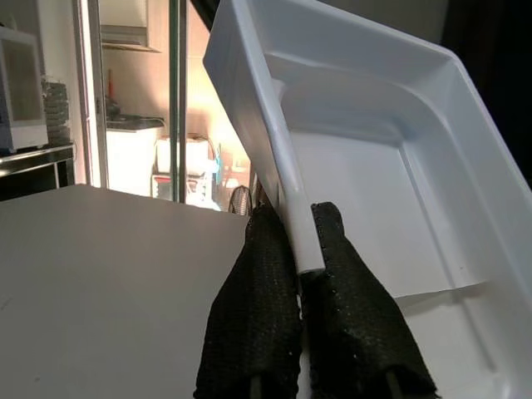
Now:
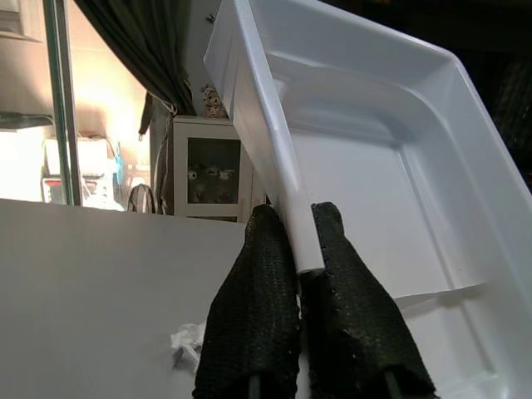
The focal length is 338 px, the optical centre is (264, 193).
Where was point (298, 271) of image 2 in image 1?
on the gripper
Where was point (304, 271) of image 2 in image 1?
on the gripper
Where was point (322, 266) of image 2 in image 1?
on the gripper
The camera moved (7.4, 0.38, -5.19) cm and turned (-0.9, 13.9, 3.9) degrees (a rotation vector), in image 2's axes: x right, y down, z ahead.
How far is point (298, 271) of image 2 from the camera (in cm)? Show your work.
In image 1: it moves with the camera, so can't triangulate
Estimated depth ≈ 6.6 cm
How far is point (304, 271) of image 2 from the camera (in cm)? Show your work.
In image 1: it moves with the camera, so can't triangulate
Estimated depth ≈ 6.6 cm
